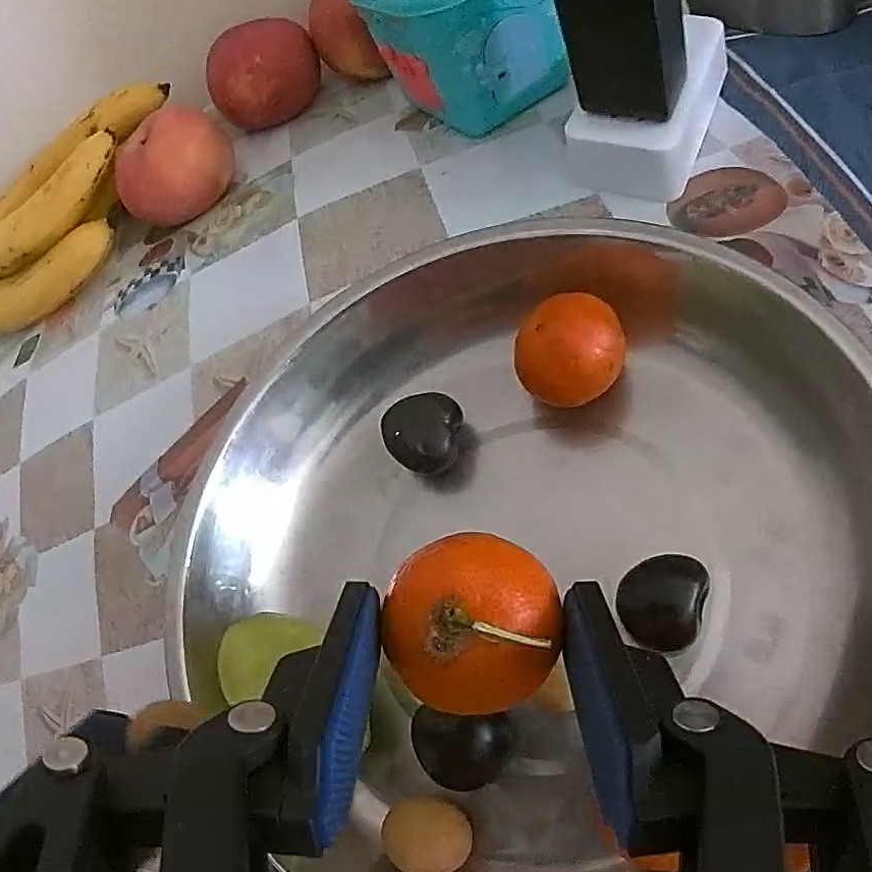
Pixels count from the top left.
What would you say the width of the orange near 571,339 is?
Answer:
36 millimeters
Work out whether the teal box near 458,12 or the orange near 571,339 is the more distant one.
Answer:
the teal box
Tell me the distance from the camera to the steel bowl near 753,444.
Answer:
180 millimeters
